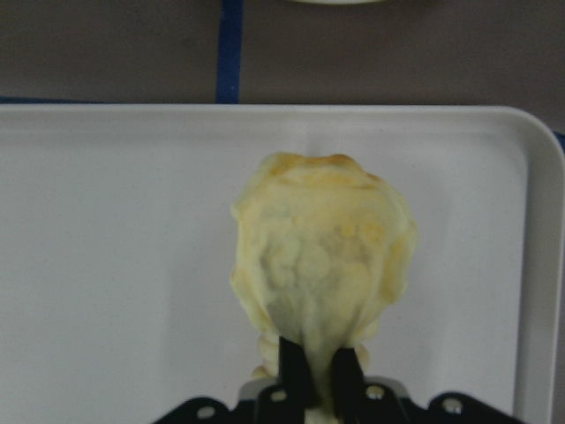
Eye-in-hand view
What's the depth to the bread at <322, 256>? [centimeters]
13.9
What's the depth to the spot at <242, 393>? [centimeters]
11.8
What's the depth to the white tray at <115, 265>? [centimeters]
18.2
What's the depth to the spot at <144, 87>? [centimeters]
17.8
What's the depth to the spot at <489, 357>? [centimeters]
20.0
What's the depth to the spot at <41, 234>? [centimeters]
17.9
